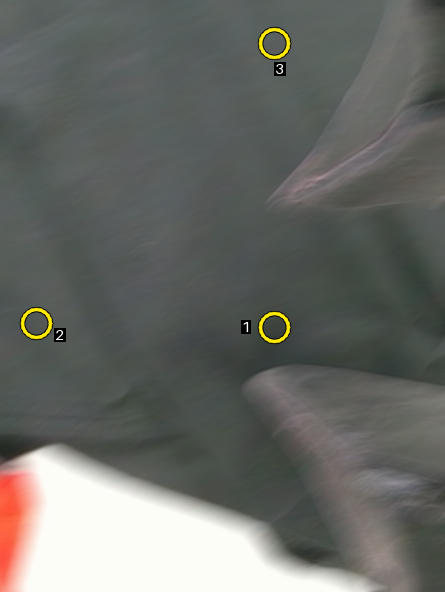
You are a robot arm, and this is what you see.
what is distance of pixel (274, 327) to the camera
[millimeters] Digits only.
196
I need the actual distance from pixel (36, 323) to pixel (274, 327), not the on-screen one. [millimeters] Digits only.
78
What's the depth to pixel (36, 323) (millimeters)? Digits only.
190
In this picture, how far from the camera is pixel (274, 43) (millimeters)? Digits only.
244
